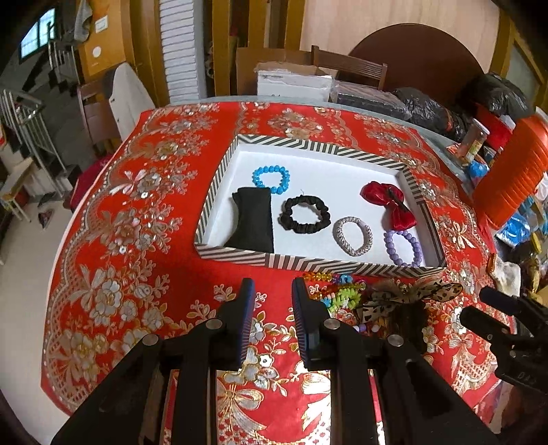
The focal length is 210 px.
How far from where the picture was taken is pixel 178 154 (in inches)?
14.33

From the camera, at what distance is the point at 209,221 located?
0.256m

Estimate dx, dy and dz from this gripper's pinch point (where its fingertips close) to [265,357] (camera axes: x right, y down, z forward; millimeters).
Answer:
(-8, 93, 55)

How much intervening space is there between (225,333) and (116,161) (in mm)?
475

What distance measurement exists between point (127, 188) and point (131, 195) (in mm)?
29

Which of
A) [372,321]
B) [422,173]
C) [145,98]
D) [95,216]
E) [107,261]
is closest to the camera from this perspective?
[372,321]

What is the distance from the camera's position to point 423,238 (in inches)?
10.84

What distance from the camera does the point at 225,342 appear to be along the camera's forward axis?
0.236ft

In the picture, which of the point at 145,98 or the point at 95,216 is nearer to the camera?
the point at 95,216

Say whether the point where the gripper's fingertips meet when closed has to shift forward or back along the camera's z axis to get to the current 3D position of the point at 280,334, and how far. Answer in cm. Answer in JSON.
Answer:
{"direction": "forward", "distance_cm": 7.0}

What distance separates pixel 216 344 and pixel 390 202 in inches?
12.79

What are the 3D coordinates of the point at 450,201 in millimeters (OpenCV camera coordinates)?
(403, -67, 353)

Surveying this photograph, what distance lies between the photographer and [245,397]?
0.518ft

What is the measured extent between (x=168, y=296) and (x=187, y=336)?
0.172 m

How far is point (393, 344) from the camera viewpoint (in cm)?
6.0

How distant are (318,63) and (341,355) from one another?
3.400 feet

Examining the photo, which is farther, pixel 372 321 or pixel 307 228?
pixel 307 228

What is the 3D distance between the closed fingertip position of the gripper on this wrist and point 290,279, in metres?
0.110

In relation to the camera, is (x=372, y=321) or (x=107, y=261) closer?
(x=372, y=321)

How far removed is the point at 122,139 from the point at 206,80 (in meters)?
0.593

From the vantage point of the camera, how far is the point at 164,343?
0.067 meters

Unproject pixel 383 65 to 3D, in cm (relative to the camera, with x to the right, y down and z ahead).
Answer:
(52.8, -79.6, 68.3)

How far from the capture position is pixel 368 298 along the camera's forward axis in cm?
21.9

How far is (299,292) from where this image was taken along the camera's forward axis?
101 mm

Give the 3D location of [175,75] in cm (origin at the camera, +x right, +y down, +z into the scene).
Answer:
(-52.3, -82.4, 80.2)

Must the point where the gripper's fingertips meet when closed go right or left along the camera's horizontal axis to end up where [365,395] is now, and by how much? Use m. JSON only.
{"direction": "right", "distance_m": 0.026}

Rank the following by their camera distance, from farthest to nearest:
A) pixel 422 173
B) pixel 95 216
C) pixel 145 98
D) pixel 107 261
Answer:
pixel 145 98 → pixel 422 173 → pixel 95 216 → pixel 107 261
